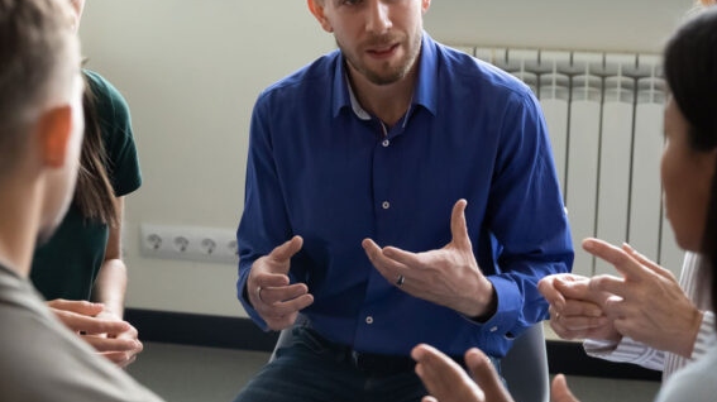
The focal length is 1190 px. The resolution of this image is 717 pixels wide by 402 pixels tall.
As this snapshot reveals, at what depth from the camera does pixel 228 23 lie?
3.41 m

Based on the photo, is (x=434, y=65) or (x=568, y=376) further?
(x=568, y=376)

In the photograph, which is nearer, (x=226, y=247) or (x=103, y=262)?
(x=103, y=262)

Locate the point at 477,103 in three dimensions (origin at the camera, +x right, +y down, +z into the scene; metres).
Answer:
(0.21, -0.18, 2.16)

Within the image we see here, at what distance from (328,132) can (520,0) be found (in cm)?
126

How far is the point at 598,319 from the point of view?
182cm

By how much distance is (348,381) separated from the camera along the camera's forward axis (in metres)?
2.07

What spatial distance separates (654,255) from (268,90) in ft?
4.76

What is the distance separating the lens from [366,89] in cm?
222

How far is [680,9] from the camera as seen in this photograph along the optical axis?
321 cm

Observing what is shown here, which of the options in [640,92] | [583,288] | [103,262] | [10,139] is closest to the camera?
[10,139]

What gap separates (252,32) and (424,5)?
121cm

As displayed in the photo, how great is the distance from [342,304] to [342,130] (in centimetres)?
32

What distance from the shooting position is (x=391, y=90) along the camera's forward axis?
7.23ft

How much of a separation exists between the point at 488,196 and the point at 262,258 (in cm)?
43

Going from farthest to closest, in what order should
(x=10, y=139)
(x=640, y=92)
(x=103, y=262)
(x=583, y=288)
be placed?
(x=640, y=92), (x=103, y=262), (x=583, y=288), (x=10, y=139)

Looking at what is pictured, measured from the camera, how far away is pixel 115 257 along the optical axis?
218 centimetres

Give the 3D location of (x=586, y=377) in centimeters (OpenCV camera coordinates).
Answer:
(68, 52, 354)

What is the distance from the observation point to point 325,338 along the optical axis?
217cm

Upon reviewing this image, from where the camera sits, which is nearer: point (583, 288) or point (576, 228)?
point (583, 288)

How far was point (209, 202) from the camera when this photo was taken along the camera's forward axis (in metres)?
3.55

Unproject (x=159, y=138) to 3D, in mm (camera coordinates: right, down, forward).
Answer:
(-587, -185, 3528)

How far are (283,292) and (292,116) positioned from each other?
40cm
